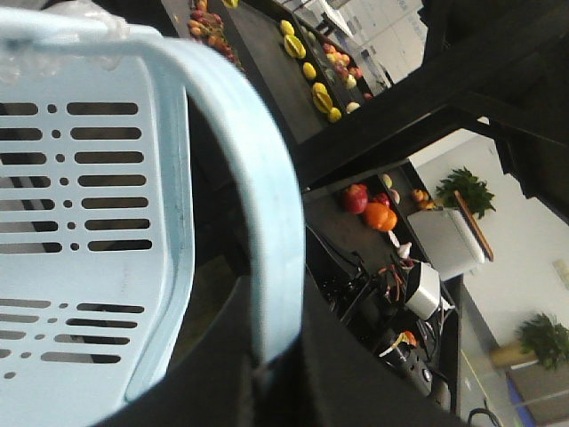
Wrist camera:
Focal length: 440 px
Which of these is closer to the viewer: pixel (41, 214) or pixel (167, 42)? pixel (167, 42)
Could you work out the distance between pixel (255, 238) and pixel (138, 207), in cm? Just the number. 24.8
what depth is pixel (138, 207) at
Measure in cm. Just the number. 31.1
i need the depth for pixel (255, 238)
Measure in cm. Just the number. 8.1
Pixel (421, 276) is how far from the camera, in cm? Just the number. 43.5
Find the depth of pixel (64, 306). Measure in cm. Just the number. 29.8
